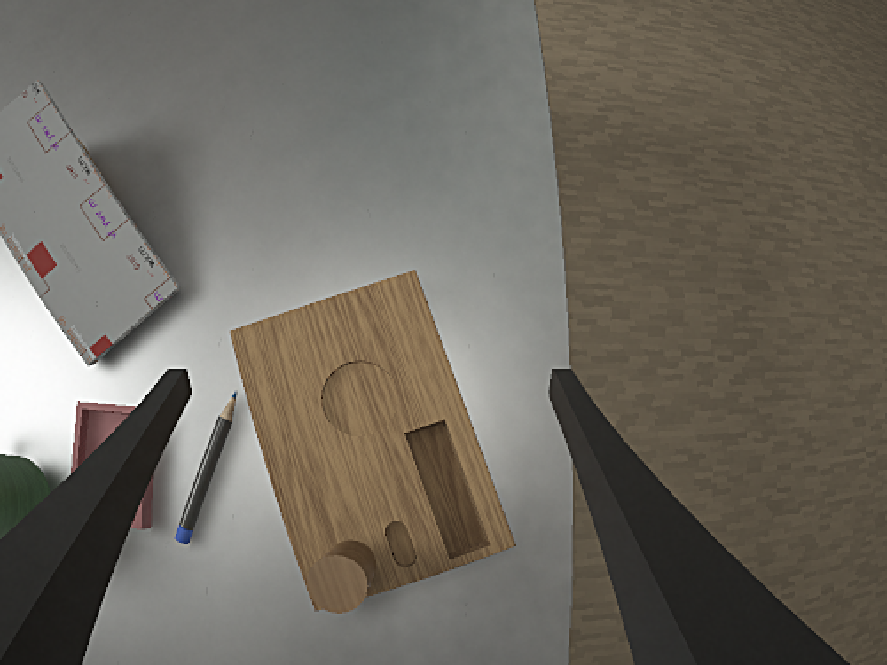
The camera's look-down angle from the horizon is 75°.
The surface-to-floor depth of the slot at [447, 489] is 26 mm.
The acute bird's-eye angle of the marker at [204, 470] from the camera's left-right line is 72°.
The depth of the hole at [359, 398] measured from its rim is 4 mm.
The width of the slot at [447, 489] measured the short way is 27 mm.
